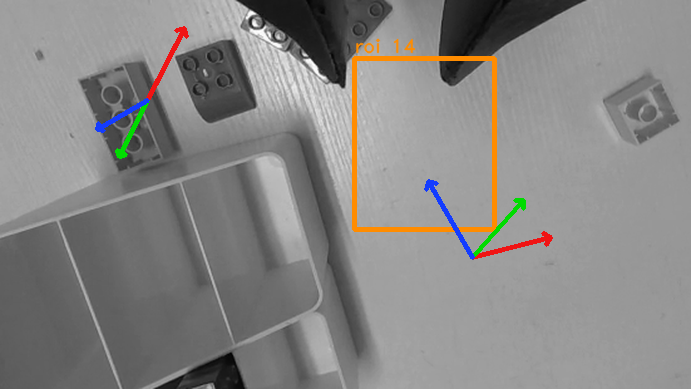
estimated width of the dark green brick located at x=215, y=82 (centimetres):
3.6
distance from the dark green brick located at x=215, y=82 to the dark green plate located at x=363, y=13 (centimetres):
10.2
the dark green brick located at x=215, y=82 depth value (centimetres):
30.5
